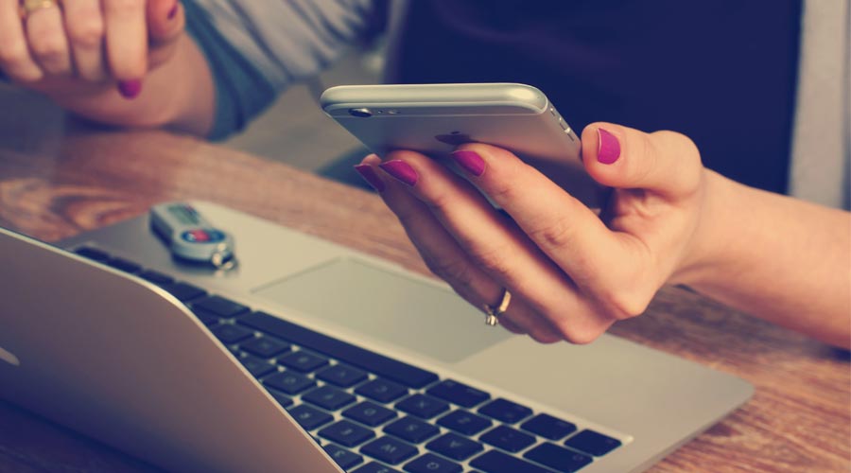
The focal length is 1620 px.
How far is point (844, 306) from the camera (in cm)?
63.5
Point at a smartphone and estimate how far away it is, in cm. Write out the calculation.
Position in the image: (463, 125)
Endpoints: (321, 96), (581, 148)
Span in pixels = √((581 - 321)² + (148 - 96)²) = 265 px
Physical span ≈ 7.9 cm
Depth = focal length × physical span / span in pixels = 1620 × 7.9 / 265 = 48.3 cm
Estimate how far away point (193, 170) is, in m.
0.78
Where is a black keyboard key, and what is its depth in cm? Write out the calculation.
Position in the image: (340, 350)
Endpoints: (242, 318), (431, 382)
Span in pixels = √((431 - 242)² + (382 - 318)²) = 200 px
Physical span ≈ 7.0 cm
Depth = focal length × physical span / span in pixels = 1620 × 7.0 / 200 = 56.7 cm
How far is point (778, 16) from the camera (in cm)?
79.4
